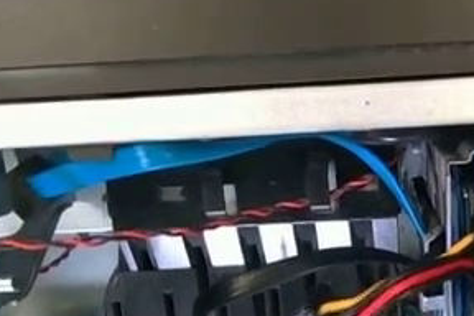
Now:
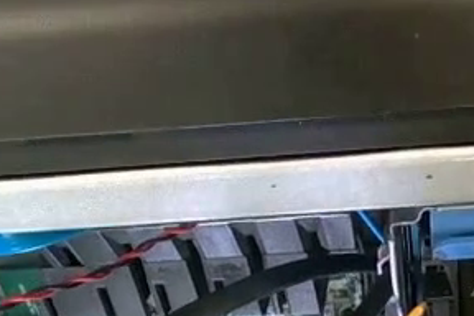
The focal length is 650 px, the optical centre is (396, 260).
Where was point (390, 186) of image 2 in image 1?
[456, 105]
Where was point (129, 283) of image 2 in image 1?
[192, 289]
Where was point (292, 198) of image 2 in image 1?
[378, 113]
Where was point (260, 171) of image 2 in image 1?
[357, 91]
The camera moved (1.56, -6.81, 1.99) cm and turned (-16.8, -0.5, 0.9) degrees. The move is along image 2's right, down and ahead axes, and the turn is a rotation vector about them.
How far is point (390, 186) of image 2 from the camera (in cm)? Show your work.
Same point in image 1: (456, 105)
Lens distortion: small
Without the rotation = (456, 105) rotated by (16.8, 0.5, -0.9) degrees = (465, -120)
Disparity in y = -120 − 186 = -306 px
Pixels from centre = -120 − 260 = -380 px
Depth = (focal length × move down − pixels from centre × move ahead) ÷ disparity = (650 × (-6.81) − (-380) × 1.99) ÷ (-306) = (-4426.5 − (-756.2)) ÷ (-306) = -3670.3 ÷ (-306) = 12.0 cm
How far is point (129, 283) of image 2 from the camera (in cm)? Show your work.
Same point in image 1: (192, 289)
Lens distortion: small
Without the rotation = (192, 289) rotated by (16.8, 0.5, -0.9) degrees = (191, 98)
Disparity in y = 98 − 283 = -185 px
Pixels from centre = 98 − 260 = -162 px
Depth = (focal length × move down − pixels from centre × move ahead) ÷ disparity = (650 × (-6.81) − (-162) × 1.99) ÷ (-185) = (-4426.5 − (-322.38)) ÷ (-185) = -4104.12 ÷ (-185) = 22.2 cm
